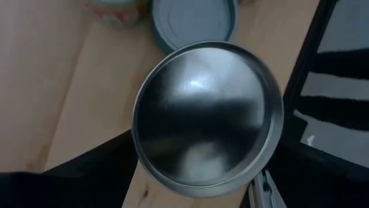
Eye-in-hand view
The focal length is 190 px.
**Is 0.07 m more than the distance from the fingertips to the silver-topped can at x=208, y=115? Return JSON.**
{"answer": true}

